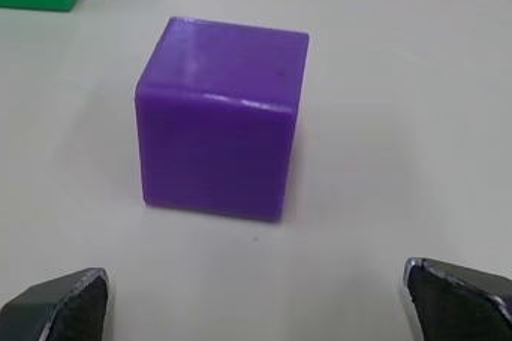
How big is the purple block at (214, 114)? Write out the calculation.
Physical span ≈ 3.6 cm
Opposite edges: (202, 210), (227, 25)
Span in the image = √((227 − 202)² + (210 − 25)²) = 187 px
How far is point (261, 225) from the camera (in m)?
0.12
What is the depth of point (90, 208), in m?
0.12
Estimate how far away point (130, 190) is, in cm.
12.5
